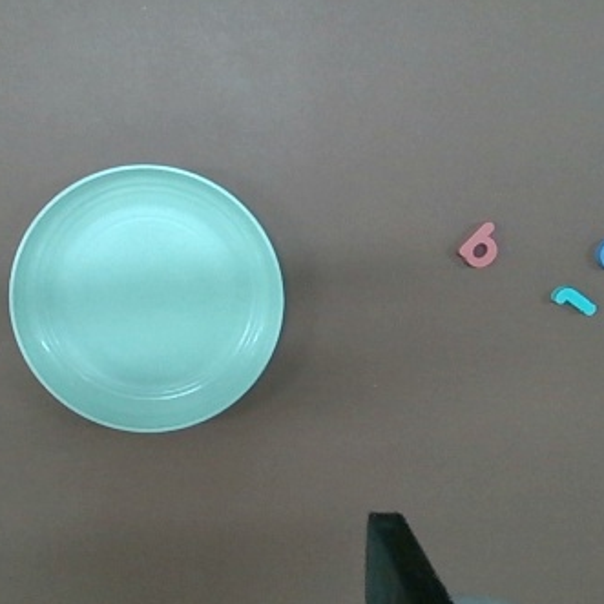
Could a parallel gripper set to 31 centimeters close around the green plate at <148, 285>?
A) Yes
B) No
Answer:
A)
